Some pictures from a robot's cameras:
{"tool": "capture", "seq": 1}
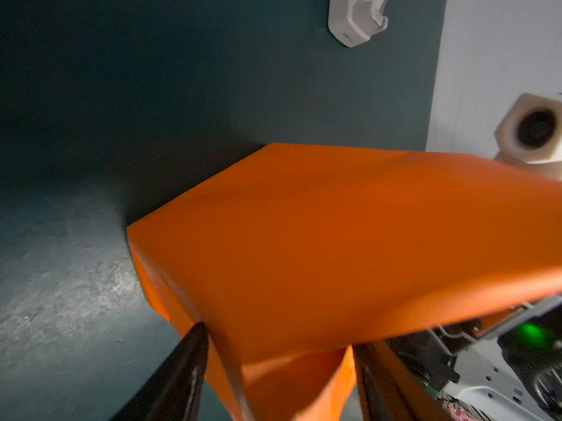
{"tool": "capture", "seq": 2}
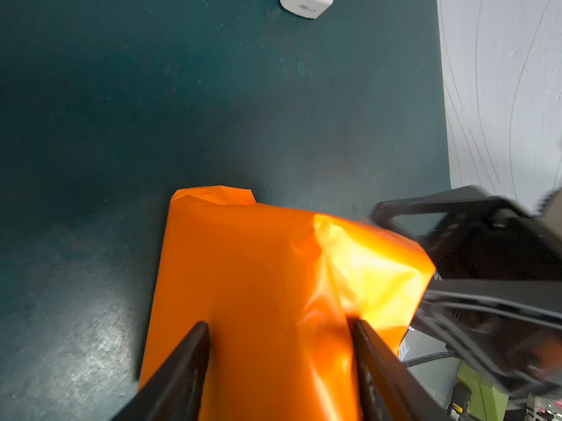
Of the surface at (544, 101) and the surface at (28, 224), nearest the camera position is the surface at (28, 224).
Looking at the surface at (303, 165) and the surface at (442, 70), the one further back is the surface at (442, 70).
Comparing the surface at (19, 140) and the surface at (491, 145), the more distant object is the surface at (491, 145).
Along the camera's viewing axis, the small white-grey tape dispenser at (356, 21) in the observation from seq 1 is 22.9cm out.
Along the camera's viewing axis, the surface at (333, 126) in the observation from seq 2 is 26.9cm out.
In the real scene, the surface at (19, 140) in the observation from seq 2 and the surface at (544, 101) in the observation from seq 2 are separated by 67.8cm, point to point.
